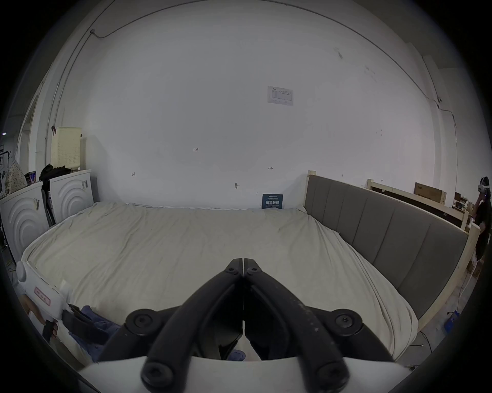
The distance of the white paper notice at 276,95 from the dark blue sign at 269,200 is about 91.4 cm.
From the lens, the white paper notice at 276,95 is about 100.9 cm away.
